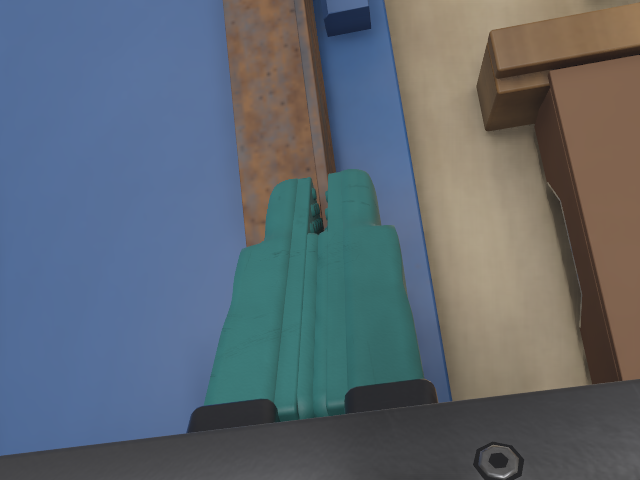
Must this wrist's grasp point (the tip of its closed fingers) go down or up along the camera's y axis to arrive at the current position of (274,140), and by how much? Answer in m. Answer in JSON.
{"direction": "up", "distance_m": 0.027}

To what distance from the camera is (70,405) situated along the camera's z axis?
0.195 metres

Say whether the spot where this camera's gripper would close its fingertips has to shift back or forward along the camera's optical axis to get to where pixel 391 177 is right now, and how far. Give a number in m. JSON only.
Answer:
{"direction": "forward", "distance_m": 0.046}

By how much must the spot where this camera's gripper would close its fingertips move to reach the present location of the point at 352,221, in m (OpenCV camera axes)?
(0.004, 0.001, -0.031)

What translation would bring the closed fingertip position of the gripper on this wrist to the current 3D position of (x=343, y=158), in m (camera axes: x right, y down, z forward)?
(0.006, -0.023, 0.050)

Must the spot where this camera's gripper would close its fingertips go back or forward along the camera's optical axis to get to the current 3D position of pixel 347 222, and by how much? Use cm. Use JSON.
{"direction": "back", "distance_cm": 3.1}

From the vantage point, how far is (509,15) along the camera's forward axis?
0.704ft

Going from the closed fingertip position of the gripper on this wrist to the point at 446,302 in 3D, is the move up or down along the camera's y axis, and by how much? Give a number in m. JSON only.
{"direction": "down", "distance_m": 0.025}

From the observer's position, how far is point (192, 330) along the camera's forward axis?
195 mm

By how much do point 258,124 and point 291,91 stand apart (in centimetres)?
1.5

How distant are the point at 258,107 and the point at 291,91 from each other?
0.012 metres

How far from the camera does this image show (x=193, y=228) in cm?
20.3

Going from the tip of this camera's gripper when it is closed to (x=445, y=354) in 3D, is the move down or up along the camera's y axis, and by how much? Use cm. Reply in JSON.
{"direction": "down", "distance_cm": 4.2}

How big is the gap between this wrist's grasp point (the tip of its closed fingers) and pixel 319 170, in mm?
13

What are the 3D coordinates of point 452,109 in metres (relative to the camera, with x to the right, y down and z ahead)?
(0.047, -0.046, 0.210)

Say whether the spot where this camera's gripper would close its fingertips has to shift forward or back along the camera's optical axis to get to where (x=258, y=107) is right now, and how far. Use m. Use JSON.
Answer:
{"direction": "forward", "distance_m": 0.035}

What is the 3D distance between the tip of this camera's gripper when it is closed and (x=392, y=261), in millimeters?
48

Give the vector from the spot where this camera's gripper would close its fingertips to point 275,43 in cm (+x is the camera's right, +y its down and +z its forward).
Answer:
(-1.7, -5.9, 3.9)

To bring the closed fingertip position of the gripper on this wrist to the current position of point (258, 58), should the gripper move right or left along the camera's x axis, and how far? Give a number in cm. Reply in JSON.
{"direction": "left", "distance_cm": 2.3}

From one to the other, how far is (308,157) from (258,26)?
5.0cm
